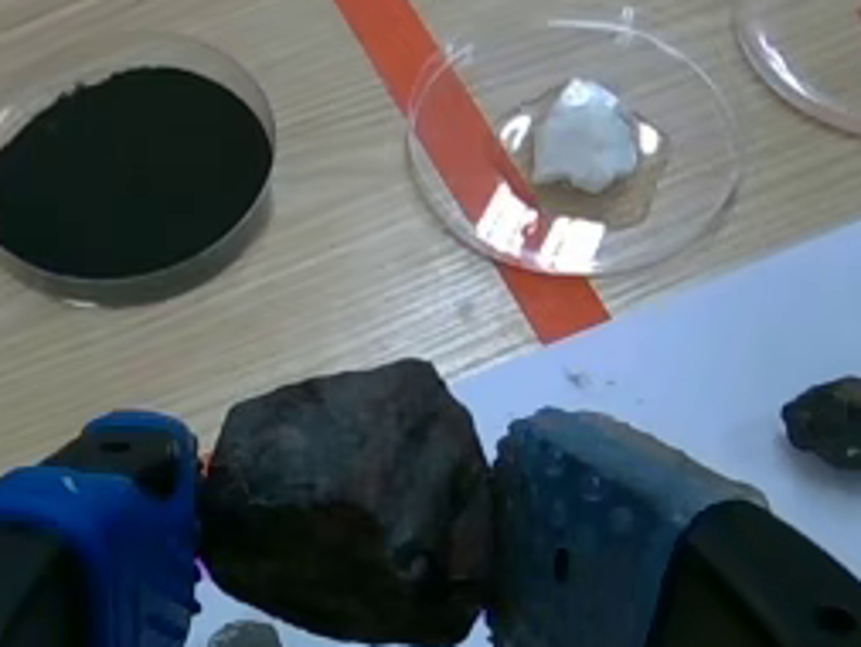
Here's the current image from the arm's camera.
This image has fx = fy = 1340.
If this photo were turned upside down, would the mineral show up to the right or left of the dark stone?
right

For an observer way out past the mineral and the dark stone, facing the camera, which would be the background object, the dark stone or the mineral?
the mineral

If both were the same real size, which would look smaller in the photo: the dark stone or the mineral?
the dark stone

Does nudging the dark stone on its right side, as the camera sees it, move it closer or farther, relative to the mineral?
closer

